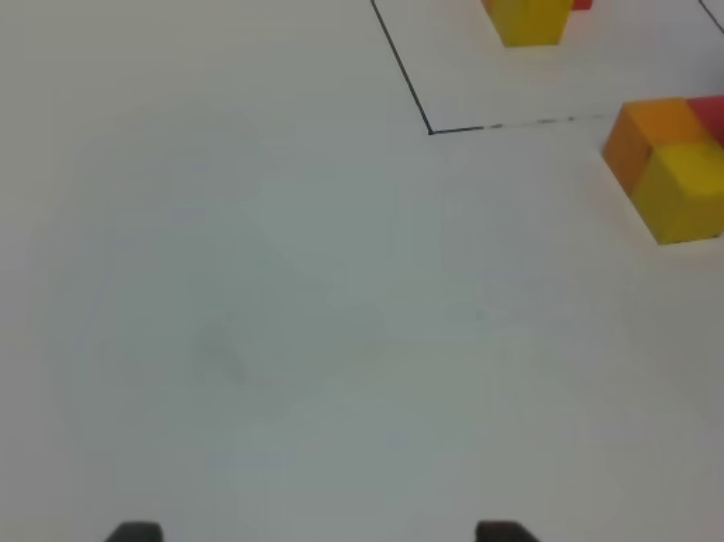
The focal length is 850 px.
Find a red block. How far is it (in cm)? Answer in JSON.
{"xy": [723, 113], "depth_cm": 51.1}
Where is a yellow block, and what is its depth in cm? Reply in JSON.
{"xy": [688, 196], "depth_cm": 47.2}
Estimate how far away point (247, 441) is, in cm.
40.5
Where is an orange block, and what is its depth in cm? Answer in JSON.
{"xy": [648, 125], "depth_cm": 50.5}
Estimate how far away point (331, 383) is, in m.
0.429
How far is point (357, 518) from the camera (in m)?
0.383
